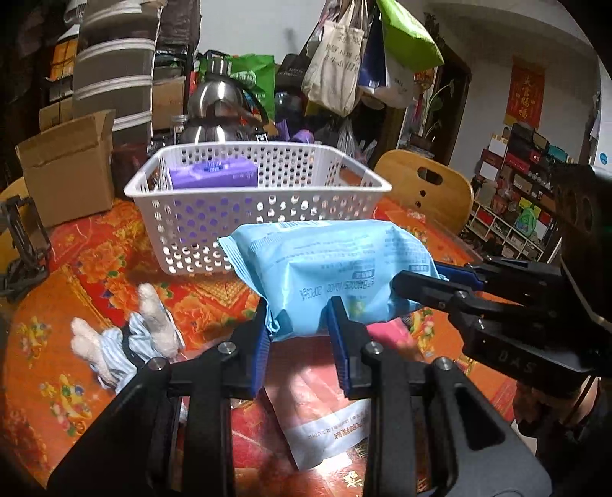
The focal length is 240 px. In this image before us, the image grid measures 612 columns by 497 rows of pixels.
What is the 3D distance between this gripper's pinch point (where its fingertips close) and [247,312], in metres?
0.132

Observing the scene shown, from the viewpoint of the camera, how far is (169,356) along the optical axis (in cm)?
16.1

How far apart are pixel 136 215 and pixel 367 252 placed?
413 mm

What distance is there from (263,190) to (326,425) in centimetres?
20.2

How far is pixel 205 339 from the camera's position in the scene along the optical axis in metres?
0.205

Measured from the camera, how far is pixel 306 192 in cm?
22.3

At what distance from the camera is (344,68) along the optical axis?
0.693 meters

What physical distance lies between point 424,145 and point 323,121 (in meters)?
1.366

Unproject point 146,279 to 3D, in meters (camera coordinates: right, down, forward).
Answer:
(-0.193, 0.047, 0.249)

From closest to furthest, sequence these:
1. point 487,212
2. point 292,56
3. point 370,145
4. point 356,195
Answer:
point 356,195 → point 370,145 → point 292,56 → point 487,212

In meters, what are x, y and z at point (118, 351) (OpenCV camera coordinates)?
(-0.138, 0.083, 0.125)

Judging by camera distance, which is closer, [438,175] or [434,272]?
[434,272]

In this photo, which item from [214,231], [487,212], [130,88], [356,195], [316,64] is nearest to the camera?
[214,231]

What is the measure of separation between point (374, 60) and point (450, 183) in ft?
1.704

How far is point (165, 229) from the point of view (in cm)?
20.8

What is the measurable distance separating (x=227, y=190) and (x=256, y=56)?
3.388 ft

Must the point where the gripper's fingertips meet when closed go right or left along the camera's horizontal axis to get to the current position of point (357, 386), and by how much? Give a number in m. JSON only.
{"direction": "right", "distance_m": 0.019}

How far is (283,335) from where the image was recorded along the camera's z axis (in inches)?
4.20

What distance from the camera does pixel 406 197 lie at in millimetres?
801

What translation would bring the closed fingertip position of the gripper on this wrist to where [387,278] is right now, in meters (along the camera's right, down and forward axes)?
(0.054, -0.013, 0.006)

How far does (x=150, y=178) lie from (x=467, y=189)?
0.812 m

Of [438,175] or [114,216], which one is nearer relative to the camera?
[114,216]

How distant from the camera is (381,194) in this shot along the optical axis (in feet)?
0.850

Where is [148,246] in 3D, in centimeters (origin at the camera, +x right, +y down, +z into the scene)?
(-22.6, 0.6, 29.9)

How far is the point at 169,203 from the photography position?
19.1 cm

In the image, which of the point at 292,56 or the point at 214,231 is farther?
the point at 292,56

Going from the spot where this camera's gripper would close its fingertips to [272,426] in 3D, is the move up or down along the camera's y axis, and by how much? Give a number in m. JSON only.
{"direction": "down", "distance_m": 0.115}
